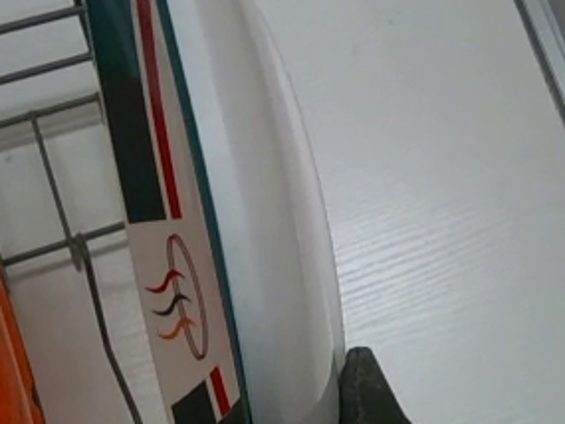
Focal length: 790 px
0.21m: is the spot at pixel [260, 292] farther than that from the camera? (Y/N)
N
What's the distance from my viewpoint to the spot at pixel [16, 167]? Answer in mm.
376mm
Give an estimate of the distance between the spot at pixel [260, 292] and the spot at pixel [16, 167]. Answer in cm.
30.6cm
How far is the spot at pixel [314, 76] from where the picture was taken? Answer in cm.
39.2cm
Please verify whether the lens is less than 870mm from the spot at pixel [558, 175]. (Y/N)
Y
